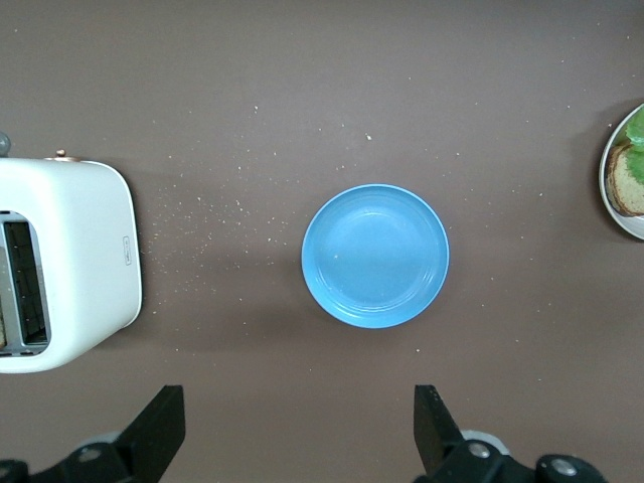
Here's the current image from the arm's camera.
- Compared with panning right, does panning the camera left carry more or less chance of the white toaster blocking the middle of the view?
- more
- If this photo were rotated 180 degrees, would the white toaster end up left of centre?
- no
